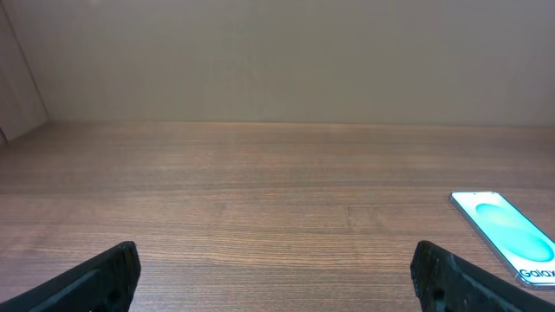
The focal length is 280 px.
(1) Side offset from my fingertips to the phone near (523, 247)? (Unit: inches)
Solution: 10.8 inches right
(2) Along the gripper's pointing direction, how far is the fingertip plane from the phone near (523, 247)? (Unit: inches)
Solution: around 6.4 inches
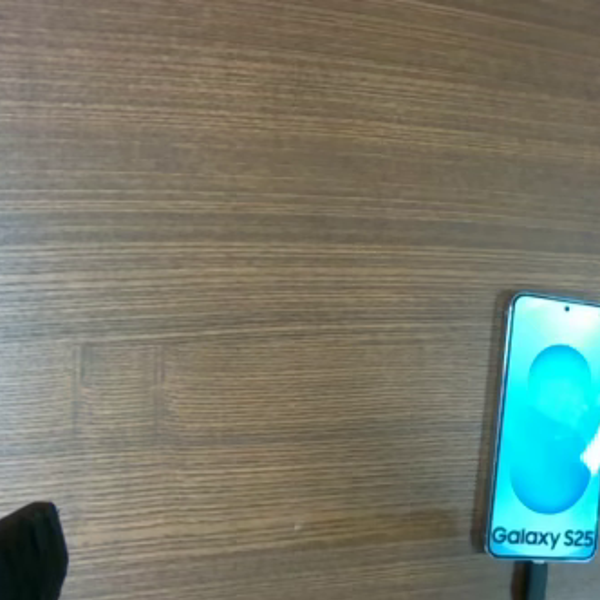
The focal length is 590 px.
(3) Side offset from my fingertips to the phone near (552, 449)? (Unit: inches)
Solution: 4.4 inches right
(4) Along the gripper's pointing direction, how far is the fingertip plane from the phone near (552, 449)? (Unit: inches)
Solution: around 7.6 inches
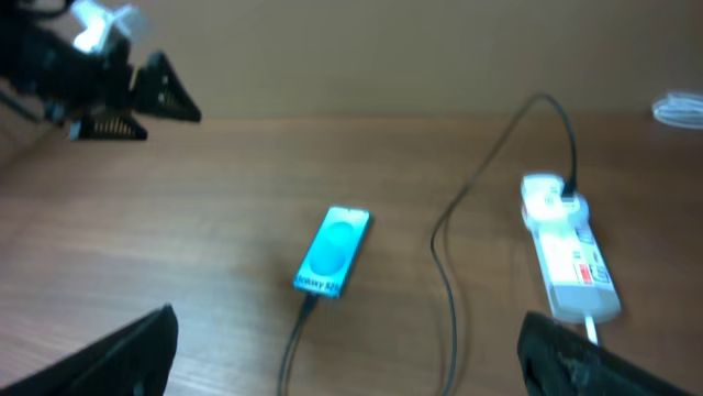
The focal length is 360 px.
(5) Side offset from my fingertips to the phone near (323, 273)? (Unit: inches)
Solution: 1.4 inches left
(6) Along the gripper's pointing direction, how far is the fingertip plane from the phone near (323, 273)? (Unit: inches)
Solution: around 12.5 inches
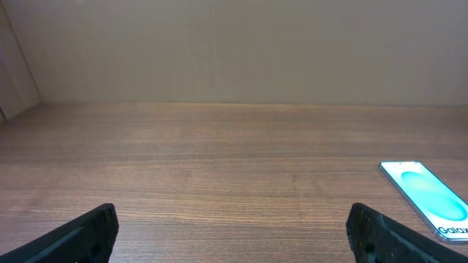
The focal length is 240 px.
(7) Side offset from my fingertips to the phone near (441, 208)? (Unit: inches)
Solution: 10.8 inches right
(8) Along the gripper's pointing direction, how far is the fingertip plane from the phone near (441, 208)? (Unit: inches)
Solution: around 6.5 inches
